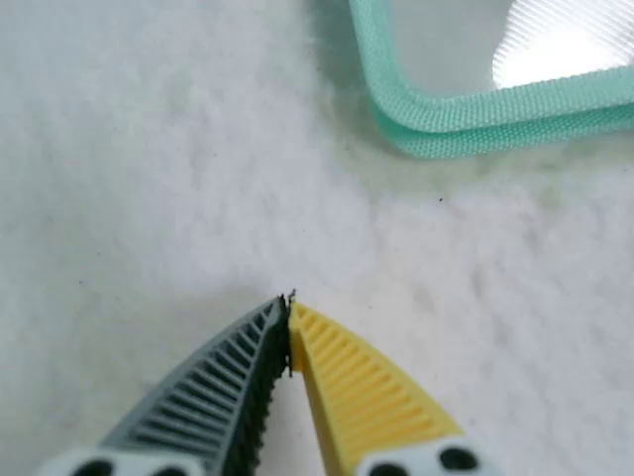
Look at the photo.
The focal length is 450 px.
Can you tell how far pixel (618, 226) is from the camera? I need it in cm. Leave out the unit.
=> 13.8
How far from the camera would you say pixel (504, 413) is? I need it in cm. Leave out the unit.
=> 13.6
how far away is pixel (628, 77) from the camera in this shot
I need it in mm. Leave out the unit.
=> 146
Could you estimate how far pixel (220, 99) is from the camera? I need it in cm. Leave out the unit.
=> 16.0
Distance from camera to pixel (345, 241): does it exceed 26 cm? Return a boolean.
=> False
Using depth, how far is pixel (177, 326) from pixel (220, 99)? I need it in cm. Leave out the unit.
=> 8.0
